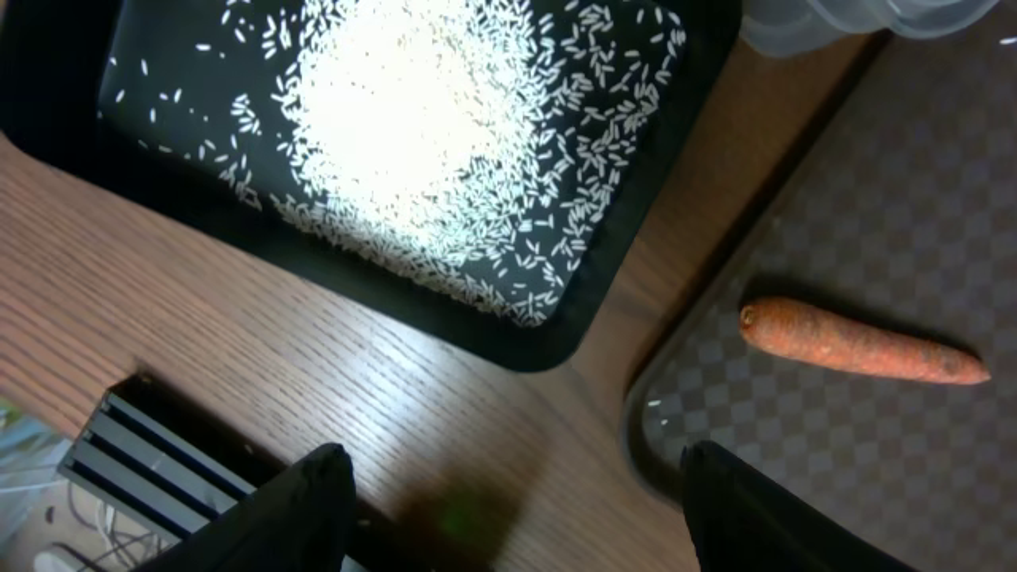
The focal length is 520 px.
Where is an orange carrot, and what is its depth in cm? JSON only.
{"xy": [800, 332], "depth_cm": 23.7}
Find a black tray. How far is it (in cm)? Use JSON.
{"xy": [58, 30], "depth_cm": 22.2}
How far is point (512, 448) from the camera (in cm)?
28.6
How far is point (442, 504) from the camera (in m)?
0.295
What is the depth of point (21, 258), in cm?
27.1
